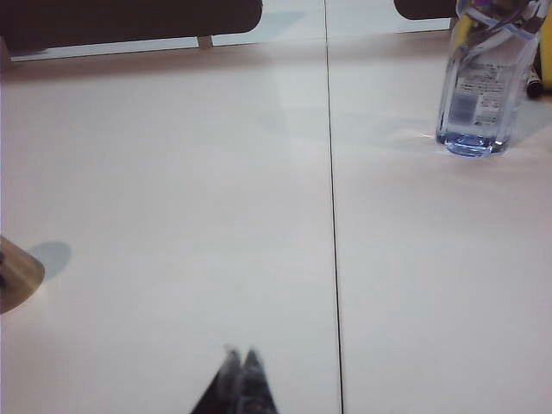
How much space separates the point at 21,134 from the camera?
0.462 m

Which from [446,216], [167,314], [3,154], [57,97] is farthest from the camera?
[57,97]

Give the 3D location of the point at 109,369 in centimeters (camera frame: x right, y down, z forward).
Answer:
(-9.5, 9.1, 21.9)

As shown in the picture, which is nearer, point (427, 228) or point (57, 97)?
point (427, 228)

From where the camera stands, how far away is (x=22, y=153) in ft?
1.396

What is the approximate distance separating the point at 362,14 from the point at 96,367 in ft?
2.397

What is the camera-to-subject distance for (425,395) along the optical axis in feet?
0.636

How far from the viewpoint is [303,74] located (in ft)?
1.755

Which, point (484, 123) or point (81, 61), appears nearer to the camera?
point (484, 123)

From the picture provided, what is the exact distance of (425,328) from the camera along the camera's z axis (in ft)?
0.728

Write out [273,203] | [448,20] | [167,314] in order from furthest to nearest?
[448,20], [273,203], [167,314]

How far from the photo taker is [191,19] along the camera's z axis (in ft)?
2.038

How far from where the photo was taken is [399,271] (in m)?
0.255

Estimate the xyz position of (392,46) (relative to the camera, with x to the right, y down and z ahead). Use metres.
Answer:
(0.168, -0.240, 0.591)

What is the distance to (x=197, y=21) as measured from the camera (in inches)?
24.52

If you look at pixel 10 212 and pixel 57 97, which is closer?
pixel 10 212

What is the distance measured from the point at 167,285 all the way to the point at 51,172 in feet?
0.706

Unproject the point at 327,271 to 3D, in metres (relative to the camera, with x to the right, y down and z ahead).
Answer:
(0.031, 0.044, 0.261)

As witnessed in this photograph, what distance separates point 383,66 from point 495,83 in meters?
0.232

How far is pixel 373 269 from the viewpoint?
0.258 metres

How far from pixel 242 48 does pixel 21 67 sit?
381 millimetres

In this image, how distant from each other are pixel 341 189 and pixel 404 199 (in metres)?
0.051

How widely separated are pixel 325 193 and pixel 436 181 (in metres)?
0.092
